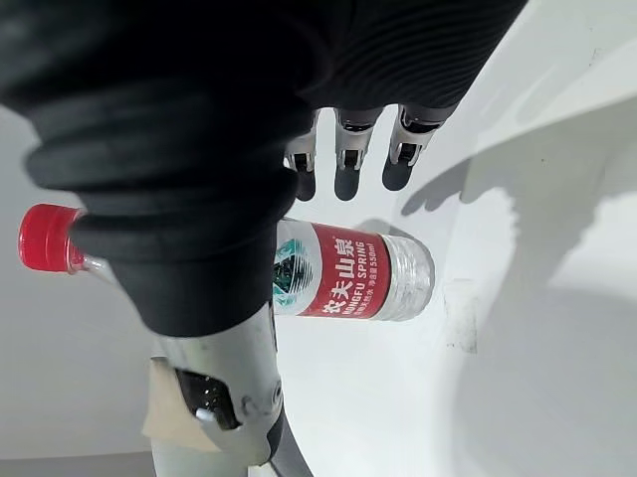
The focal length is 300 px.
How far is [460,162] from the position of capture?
0.169 m

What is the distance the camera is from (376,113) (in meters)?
0.119

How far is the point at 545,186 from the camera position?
125 millimetres

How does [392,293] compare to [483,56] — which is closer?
[483,56]

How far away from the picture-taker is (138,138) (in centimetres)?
4.1

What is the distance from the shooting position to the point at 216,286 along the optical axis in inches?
2.19

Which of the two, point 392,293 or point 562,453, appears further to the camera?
point 392,293

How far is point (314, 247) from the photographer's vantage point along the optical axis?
0.459ft

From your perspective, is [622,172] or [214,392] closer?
[214,392]

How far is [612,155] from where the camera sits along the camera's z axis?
10.5 centimetres

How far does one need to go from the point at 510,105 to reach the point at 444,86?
0.097 m

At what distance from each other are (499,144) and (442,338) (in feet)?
0.341

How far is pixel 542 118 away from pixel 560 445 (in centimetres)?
13.1

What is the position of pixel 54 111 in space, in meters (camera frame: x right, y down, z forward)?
(-0.035, -0.019, 0.041)

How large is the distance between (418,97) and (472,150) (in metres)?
0.102

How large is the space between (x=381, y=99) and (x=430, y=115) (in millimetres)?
31

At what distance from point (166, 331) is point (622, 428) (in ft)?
0.455

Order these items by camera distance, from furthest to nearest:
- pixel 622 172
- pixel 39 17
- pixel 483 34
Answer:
pixel 622 172, pixel 483 34, pixel 39 17

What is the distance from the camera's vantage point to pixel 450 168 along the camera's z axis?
0.577 feet

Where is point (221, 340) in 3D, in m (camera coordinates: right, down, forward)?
(-0.018, 0.019, 0.062)

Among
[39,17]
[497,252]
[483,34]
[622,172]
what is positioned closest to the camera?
[39,17]

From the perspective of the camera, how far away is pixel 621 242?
10.0 cm

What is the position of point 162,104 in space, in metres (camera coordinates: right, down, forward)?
(-0.020, -0.019, 0.040)
